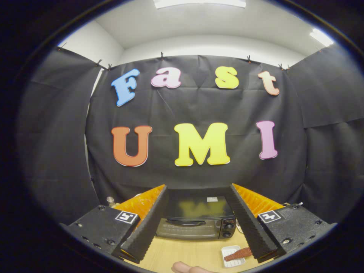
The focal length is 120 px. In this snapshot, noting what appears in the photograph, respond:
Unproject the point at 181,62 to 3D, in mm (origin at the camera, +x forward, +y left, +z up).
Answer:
(881, 34, 745)

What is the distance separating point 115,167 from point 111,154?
106 millimetres

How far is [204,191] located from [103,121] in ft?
3.097

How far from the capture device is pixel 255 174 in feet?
2.173

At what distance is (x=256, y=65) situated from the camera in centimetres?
84.6

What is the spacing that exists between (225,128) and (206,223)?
0.640m

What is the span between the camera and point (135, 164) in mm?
744

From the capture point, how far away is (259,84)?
795 millimetres

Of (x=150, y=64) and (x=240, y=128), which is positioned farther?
(x=150, y=64)

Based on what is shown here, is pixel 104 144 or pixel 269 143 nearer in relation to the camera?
pixel 269 143

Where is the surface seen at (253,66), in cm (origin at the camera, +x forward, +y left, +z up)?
(84.3, -66.4, 79.9)

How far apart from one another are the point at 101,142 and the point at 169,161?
550 millimetres

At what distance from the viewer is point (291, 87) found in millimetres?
744

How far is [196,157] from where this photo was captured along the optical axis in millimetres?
732

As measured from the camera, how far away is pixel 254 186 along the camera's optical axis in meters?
0.648

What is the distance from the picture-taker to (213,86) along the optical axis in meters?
0.820

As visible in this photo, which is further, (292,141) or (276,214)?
(292,141)
